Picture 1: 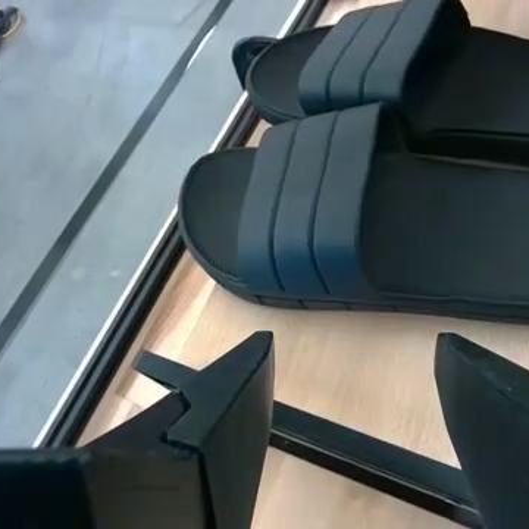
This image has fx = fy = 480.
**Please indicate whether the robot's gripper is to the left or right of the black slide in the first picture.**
left

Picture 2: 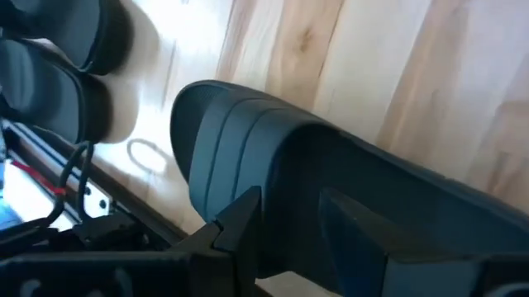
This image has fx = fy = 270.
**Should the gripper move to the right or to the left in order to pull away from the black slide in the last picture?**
right

